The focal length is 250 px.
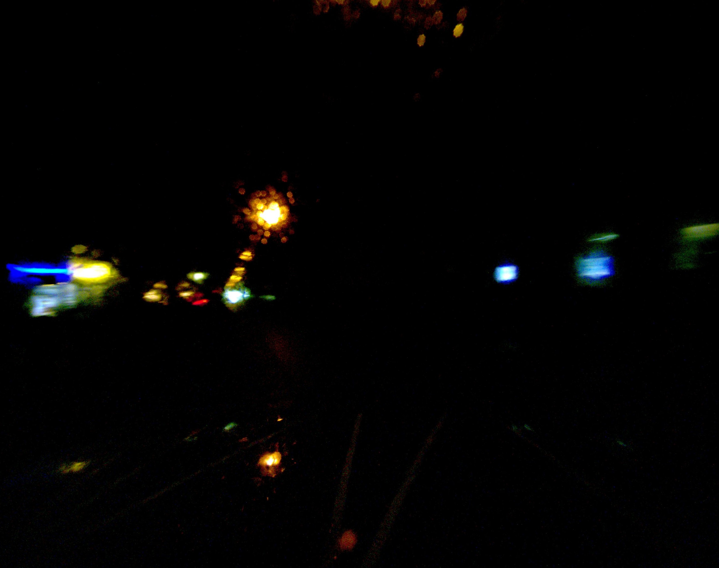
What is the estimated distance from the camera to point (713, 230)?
23.5 ft

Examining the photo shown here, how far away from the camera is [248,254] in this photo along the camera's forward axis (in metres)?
47.4

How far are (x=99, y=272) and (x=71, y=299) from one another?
279 cm

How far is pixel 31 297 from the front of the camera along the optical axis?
6.00m

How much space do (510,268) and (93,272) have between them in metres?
17.7

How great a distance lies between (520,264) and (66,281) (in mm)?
18119

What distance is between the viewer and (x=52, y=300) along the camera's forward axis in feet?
30.7

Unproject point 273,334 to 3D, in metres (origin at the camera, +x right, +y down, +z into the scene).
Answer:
(-3.32, 1.80, 9.55)

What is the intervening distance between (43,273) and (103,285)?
5.56 ft

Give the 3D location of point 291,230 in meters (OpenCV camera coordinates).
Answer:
(-13.47, -10.94, 49.25)

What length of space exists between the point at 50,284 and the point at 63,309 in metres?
1.01

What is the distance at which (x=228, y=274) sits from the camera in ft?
220

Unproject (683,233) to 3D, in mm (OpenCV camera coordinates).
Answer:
(9517, -1575, 7445)

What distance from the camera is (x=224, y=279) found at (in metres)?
65.9

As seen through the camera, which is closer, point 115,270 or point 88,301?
point 115,270

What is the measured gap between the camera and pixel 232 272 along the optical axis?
73.1 metres

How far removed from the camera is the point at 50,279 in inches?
366

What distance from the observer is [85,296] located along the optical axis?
982 centimetres

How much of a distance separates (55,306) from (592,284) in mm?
19751
